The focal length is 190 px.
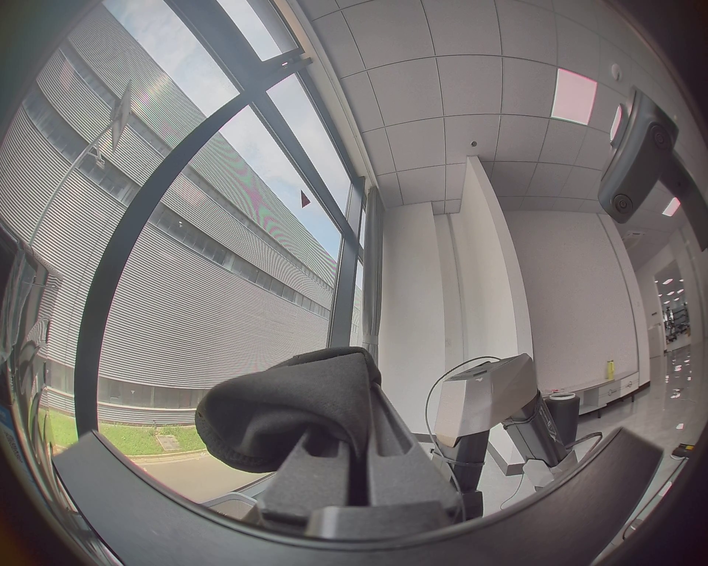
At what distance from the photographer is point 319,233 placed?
1.480m

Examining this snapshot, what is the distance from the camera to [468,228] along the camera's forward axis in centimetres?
215.1

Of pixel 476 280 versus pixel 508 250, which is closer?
pixel 508 250

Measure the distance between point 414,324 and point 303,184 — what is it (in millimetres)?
1625

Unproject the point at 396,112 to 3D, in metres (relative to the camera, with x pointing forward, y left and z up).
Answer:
(1.468, -0.434, 1.662)

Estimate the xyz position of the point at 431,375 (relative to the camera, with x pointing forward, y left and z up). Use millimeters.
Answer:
(1645, -760, -886)

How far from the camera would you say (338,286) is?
1.655 meters

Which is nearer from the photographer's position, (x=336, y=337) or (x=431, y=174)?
(x=336, y=337)

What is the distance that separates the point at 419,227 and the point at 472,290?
1.029 meters

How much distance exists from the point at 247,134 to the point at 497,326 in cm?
222.5

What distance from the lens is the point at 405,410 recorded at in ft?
5.150

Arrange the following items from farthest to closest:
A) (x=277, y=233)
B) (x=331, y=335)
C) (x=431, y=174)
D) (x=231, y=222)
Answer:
(x=431, y=174), (x=331, y=335), (x=277, y=233), (x=231, y=222)

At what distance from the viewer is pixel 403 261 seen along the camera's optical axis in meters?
2.211

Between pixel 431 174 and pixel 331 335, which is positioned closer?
pixel 331 335

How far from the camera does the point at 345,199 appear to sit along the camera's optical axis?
1995mm

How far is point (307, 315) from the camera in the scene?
1300mm

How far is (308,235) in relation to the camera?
134.4 cm

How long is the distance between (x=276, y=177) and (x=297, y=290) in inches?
28.38

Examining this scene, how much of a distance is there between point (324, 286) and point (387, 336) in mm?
865

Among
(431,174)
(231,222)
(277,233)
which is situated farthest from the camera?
(431,174)

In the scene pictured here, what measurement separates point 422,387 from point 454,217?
2.264 meters

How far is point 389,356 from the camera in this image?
1822 mm

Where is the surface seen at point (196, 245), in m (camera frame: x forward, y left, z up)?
(0.620, 0.607, 0.146)
